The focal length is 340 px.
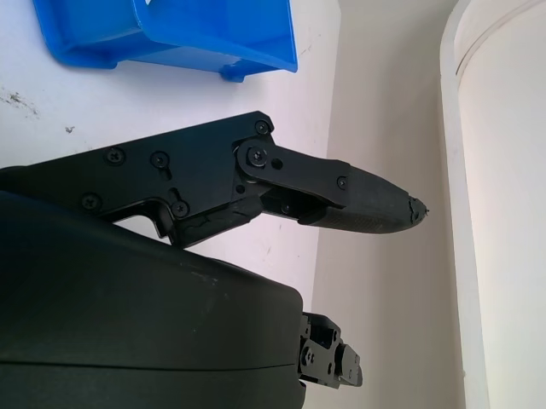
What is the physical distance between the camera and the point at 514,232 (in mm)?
577

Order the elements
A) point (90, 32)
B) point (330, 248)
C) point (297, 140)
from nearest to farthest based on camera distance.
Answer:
point (90, 32) → point (297, 140) → point (330, 248)

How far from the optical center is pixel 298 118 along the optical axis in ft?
1.57

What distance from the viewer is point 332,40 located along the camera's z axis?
25.84 inches

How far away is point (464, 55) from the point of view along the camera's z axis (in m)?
0.70

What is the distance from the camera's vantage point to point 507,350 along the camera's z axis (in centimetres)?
52.9

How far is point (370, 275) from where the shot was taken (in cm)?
57.7

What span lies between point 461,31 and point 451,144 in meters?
0.27

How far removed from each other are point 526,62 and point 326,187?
785mm

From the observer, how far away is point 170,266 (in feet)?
0.21

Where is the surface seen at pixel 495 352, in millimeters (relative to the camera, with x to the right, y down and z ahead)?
(346, 236, 533)

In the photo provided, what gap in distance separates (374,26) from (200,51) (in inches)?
27.47

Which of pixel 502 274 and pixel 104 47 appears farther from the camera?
pixel 502 274

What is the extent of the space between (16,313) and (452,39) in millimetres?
704

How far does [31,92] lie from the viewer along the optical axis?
0.561 feet

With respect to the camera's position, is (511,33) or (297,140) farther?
(511,33)

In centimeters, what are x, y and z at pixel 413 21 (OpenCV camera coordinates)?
(30.3, -41.9, 75.7)

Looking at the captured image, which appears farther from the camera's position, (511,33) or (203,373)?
(511,33)

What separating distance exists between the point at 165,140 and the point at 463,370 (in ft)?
1.52

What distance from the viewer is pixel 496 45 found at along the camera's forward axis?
69.0cm

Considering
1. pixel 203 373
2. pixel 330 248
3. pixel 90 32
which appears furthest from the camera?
pixel 330 248

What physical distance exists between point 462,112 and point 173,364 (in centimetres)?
75.8

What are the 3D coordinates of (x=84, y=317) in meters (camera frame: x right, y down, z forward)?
(-0.031, 0.018, 0.052)
